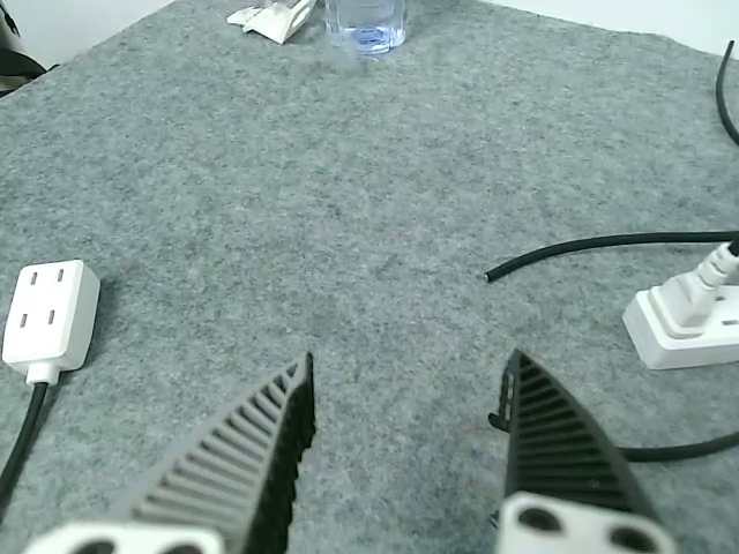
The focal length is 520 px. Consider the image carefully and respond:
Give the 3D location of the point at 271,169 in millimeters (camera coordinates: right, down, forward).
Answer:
(-57, -65, 311)

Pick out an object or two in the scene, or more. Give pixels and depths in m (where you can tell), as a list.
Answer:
- white socket (46, 311): 0.227 m
- clear bottle (364, 23)
- plugged socket (682, 323): 0.204 m

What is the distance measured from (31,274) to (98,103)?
17.1cm

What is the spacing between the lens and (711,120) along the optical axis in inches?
12.93

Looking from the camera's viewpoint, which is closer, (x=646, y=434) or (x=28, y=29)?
(x=646, y=434)

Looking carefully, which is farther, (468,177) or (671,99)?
(671,99)

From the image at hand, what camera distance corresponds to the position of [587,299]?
24.4 cm

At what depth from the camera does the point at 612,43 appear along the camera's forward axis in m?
0.39

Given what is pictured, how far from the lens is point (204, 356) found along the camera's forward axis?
23.2cm

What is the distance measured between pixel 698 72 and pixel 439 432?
328mm

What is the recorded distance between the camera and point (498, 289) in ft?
0.81

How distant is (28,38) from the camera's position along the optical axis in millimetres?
799

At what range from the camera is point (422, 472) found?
0.20 metres

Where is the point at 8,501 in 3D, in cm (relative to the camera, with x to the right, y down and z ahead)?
(-13.4, 8.4, 19.4)

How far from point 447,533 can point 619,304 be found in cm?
13.2

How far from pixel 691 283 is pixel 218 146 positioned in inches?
10.40

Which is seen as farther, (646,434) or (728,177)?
(728,177)

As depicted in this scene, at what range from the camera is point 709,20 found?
36.7 cm
